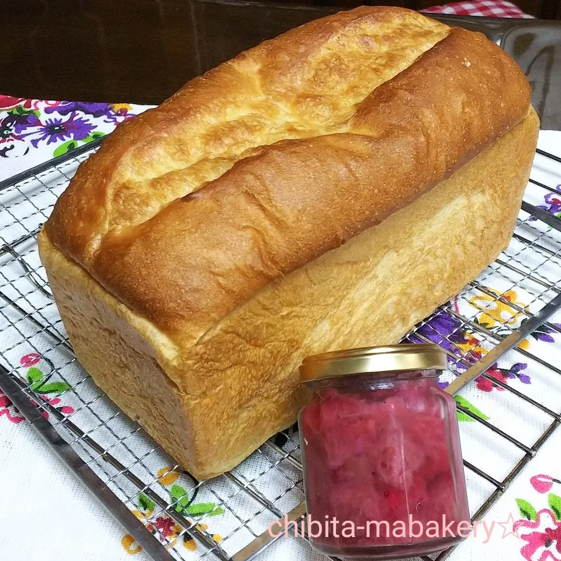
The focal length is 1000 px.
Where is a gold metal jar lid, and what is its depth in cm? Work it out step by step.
Location: (373, 361)
Edges: (300, 368), (445, 354)
Size in pixels = √((445 - 300)² + (368 - 354)²) = 146 px
Real size ≈ 5.2 cm
Depth = focal length · real size / size in pixels = 1000 · 5.2 / 146 = 35.6 cm
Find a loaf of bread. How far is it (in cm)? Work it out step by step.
Location: (284, 221)
Edges: (85, 364), (509, 59)
Size in pixels = √((509 - 85)² + (364 - 59)²) = 522 px
Real size ≈ 20.9 cm
Depth = focal length · real size / size in pixels = 1000 · 20.9 / 522 = 40.0 cm
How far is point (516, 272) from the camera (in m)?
0.493
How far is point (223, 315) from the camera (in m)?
0.363
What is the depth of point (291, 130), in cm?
41.4
